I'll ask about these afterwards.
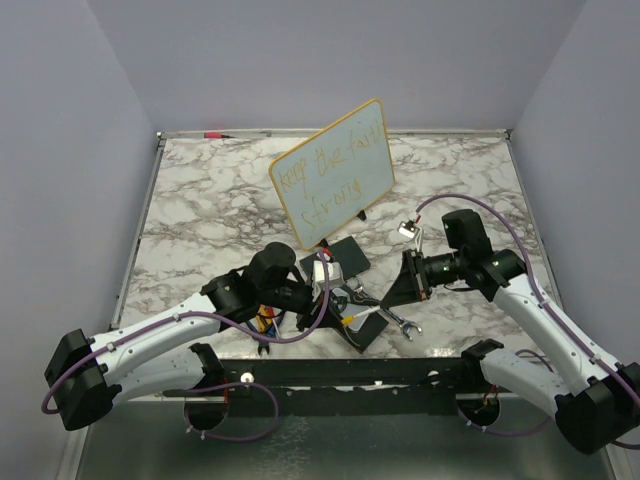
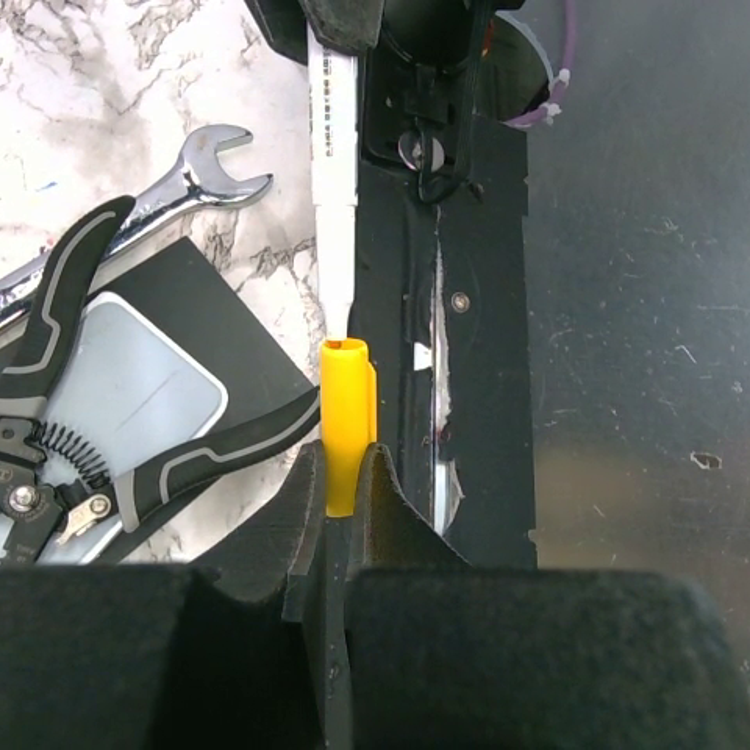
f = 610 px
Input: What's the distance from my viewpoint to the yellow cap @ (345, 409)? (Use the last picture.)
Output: 0.138 m.
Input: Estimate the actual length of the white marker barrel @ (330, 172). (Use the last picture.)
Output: 0.058 m.
